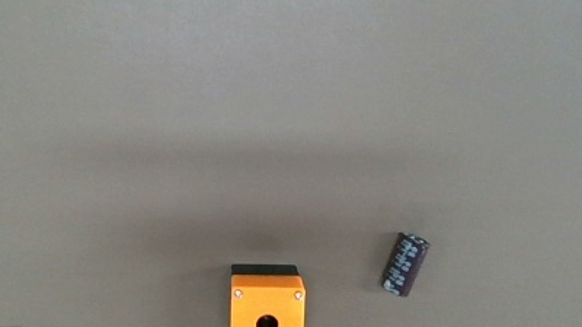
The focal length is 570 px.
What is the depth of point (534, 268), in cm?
61.1
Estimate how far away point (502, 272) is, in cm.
61.2
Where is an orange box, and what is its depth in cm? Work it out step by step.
Pixel: (266, 292)
Edges: (230, 312), (304, 314)
Size in the image = sqrt((304 - 230)^2 + (314 - 312)^2) = 74 px
Physical size ≈ 7.3 cm
Distance from the camera = focal length * physical size / size in the image = 570 * 7.3 / 74 = 56.2 cm
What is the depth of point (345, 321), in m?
0.619
